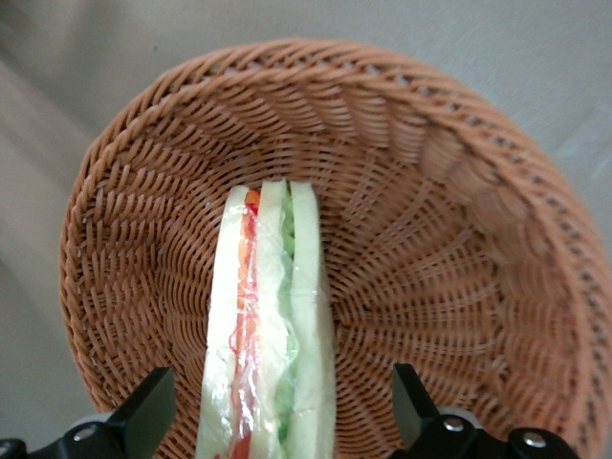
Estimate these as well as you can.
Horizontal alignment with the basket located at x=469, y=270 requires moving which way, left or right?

right

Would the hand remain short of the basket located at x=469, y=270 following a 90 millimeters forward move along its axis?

no

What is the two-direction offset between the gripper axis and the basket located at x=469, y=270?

right 99 millimeters, up 27 millimeters

